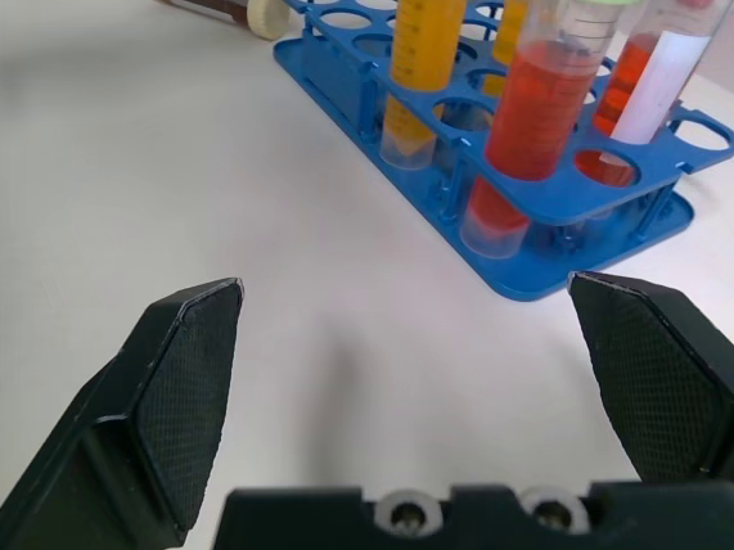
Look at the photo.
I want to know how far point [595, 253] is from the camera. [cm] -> 23cm
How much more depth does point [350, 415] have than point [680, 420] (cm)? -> 9cm
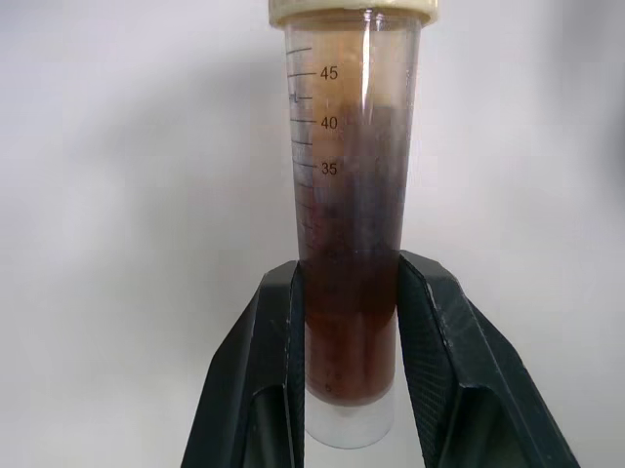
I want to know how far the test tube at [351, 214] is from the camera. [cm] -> 8cm
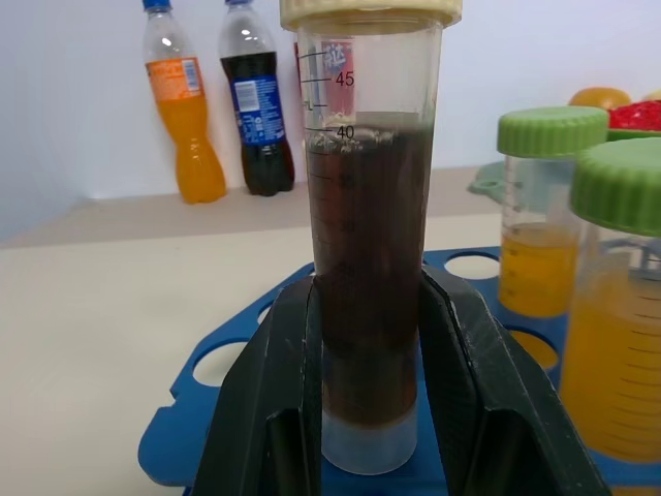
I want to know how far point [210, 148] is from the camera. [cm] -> 54cm
